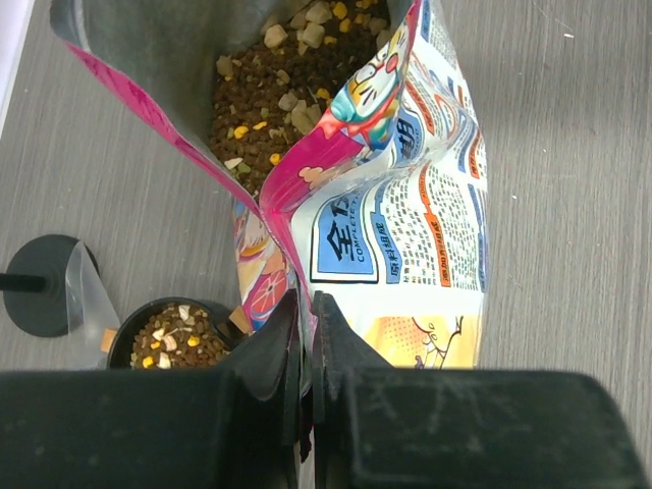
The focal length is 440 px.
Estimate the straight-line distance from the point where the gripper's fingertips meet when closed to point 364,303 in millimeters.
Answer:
24

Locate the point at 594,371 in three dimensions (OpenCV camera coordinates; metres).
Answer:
(0.220, 0.104, 0.364)

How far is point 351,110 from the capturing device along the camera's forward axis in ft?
0.40

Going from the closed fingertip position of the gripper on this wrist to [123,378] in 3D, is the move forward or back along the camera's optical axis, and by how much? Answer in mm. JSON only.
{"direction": "back", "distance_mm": 116}

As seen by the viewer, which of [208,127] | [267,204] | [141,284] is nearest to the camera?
[267,204]

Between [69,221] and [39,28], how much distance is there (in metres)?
0.26

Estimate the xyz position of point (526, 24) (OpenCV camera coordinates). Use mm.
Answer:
(188, -206, 416)

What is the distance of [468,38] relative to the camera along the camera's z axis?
0.42 meters

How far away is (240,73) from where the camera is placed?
1.027 ft

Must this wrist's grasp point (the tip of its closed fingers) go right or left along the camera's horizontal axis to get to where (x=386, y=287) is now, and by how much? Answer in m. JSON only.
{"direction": "right", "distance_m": 0.030}

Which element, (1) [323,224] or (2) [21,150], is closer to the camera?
(1) [323,224]

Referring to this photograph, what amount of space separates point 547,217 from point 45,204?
0.52 metres

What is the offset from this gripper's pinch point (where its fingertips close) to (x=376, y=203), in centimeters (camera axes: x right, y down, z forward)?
(2.7, -3.5, 2.2)

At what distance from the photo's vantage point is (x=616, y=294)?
36.9 centimetres

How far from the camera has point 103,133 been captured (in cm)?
48.5

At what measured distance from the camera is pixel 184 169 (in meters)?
0.46

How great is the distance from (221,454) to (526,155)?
0.42 meters

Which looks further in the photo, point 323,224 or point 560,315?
point 560,315

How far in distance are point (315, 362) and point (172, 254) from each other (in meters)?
0.39

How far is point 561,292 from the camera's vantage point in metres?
0.38

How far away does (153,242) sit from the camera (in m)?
0.45

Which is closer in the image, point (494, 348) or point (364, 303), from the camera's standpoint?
point (364, 303)

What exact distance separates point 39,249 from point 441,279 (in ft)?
1.47

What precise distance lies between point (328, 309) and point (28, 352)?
480mm

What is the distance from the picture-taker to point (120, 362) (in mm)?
400

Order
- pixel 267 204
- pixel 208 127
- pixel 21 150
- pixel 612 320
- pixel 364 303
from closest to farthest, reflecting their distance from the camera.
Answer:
1. pixel 267 204
2. pixel 364 303
3. pixel 208 127
4. pixel 612 320
5. pixel 21 150

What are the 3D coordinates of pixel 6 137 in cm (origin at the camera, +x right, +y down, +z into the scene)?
(-38.2, -12.9, 51.2)
